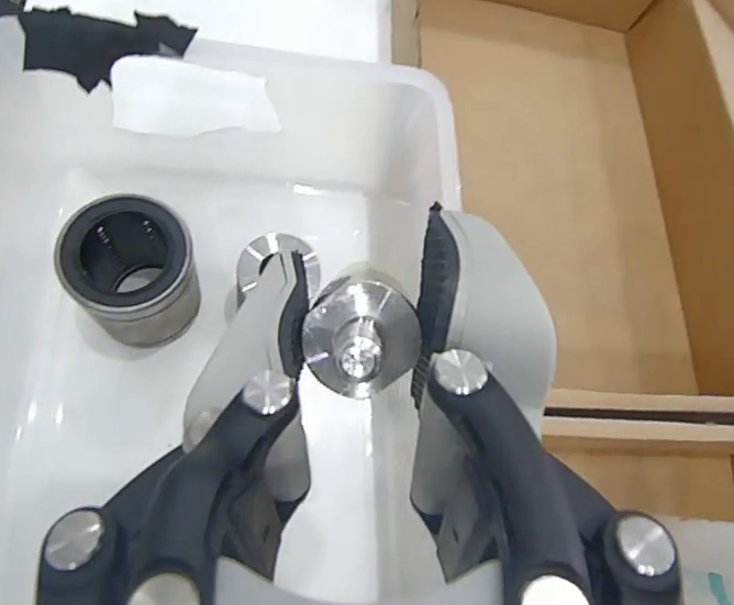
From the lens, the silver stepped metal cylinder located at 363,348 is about 5in away.
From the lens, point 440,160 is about 9in away.
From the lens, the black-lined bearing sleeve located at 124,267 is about 11in away.
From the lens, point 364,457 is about 11in away.
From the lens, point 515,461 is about 3in away.
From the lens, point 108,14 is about 13in away.
